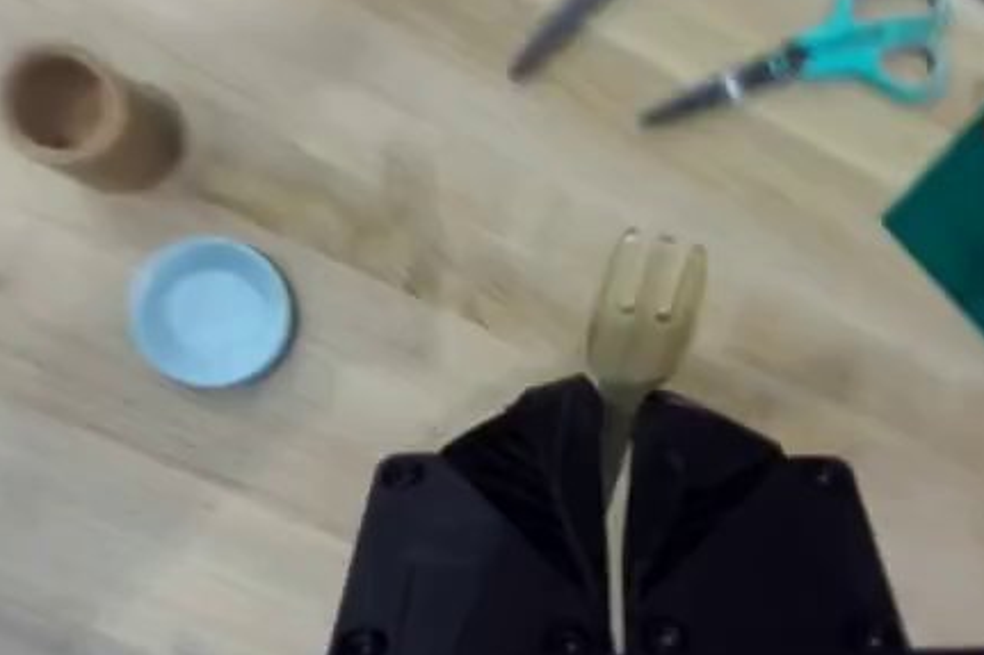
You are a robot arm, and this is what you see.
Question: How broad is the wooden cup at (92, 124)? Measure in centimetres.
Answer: 5.3 cm

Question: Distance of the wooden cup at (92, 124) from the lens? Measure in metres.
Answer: Close to 0.429 m.

